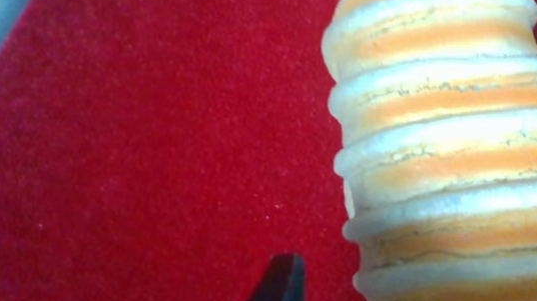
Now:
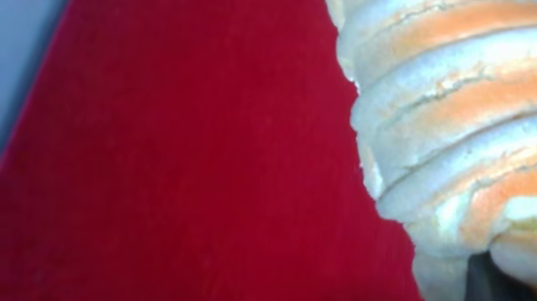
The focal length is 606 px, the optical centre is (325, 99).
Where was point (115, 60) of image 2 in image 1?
[63, 91]
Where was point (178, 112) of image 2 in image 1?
[141, 174]
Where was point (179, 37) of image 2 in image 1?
[156, 65]
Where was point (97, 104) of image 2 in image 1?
[29, 153]
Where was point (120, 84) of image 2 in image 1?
[65, 126]
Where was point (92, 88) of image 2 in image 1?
[25, 129]
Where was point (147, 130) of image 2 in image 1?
[93, 197]
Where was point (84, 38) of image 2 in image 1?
[26, 58]
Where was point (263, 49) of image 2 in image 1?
[274, 90]
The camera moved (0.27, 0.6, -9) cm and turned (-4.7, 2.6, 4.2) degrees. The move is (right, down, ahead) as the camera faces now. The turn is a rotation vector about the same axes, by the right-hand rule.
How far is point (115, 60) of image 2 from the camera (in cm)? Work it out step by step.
Same point in image 1: (63, 91)
Lens distortion: small
Corrected for the turn = (63, 91) rotated by (4.7, -2.6, -4.2) degrees = (27, 61)
Parallax in x = 27 - 115 = -88 px
Pixels from centre = 27 - 325 = -298 px
Depth = (focal length × move right - pixels from centre × move ahead) / parallax = (606 × 0.27 - (-298) × (-9)) / (-88) = (163.62 - 2682) / (-88) = -2518.38 / (-88) = 28.6 cm
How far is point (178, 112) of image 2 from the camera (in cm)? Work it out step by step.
Same point in image 1: (141, 174)
Lens distortion: small
Corrected for the turn = (141, 174) rotated by (4.7, -2.6, -4.2) degrees = (116, 139)
Parallax in x = 116 - 178 = -62 px
Pixels from centre = 116 - 325 = -209 px
Depth = (focal length × move right - pixels from centre × move ahead) / parallax = (606 × 0.27 - (-209) × (-9)) / (-62) = (163.62 - 1881) / (-62) = -1717.38 / (-62) = 27.7 cm
